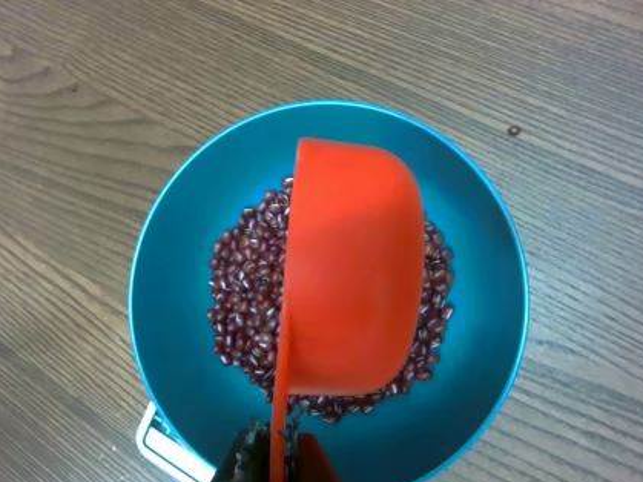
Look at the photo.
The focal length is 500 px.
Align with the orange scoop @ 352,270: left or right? right
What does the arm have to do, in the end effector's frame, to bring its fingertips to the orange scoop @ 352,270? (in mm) right: 12 mm / up: 32 mm / forward: 16 mm
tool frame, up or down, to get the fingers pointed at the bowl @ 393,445 down
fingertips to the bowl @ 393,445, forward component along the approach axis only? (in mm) approximately 101 mm
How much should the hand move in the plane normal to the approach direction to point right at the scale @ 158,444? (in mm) left: 81 mm / down: 151 mm
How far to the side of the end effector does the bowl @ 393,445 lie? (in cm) right: 4.7 cm
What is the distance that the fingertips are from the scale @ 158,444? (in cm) approximately 23.6 cm
